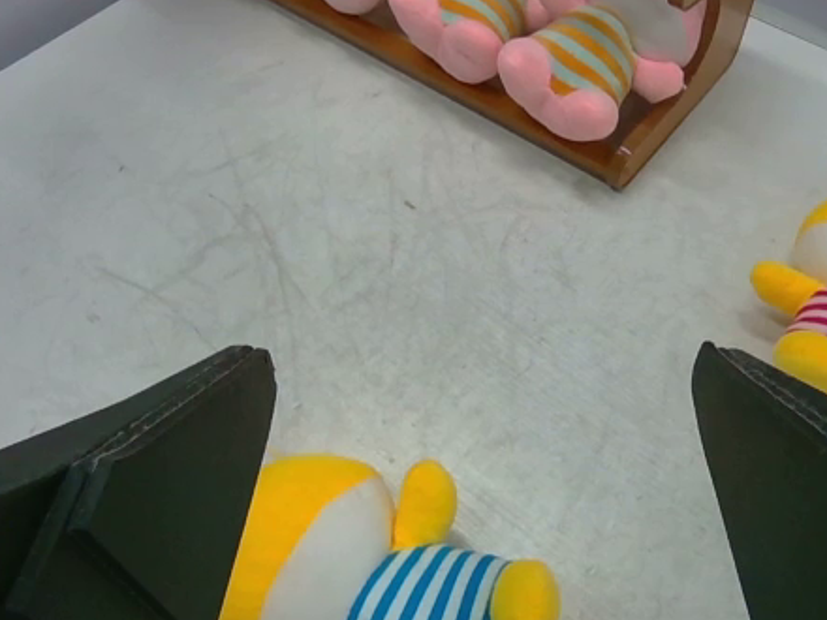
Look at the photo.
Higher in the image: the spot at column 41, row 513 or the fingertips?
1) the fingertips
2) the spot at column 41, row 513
1)
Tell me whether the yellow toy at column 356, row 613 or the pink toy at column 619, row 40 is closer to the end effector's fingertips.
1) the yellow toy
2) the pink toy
1)
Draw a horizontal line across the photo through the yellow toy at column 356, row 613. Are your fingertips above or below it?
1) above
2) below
1)
